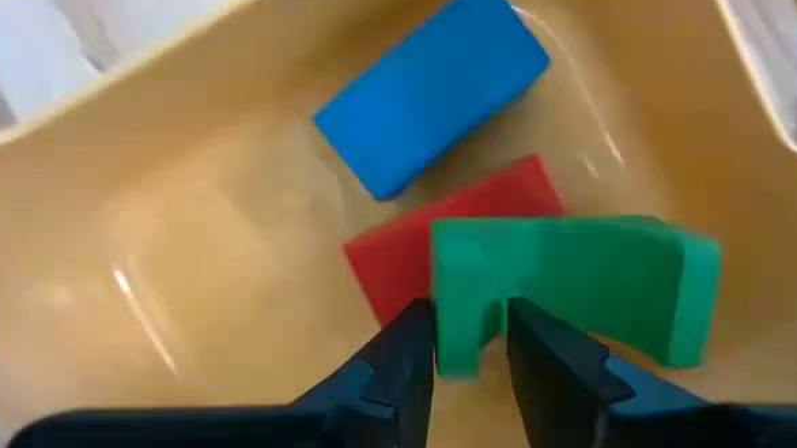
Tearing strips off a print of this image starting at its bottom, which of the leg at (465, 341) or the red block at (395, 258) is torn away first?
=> The leg
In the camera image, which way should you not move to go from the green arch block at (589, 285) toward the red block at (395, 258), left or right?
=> Right
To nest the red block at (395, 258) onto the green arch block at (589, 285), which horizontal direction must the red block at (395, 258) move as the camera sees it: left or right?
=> Right
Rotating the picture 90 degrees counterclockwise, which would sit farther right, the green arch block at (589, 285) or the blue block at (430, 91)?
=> The green arch block
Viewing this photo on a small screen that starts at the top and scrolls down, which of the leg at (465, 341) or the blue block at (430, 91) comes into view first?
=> The blue block
